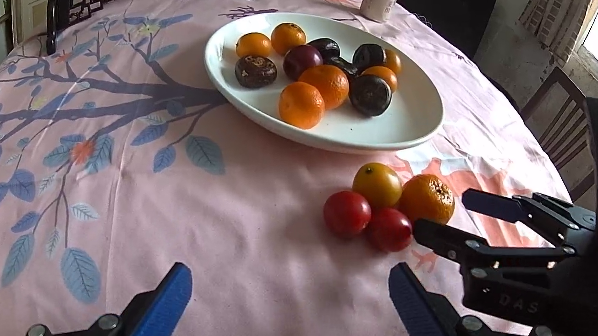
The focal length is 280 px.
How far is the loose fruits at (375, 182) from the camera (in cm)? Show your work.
Physical size ≈ 3.6 cm
Opposite edges: (359, 168), (397, 202)
Size in pixels = √((397 − 359)² + (202 − 168)²) = 51 px
Depth = focal length × physical size ÷ size in pixels = 280 × 3.6 ÷ 51 = 19.8 cm
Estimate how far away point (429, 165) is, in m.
0.247
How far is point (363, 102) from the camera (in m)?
0.249
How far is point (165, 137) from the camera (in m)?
0.213
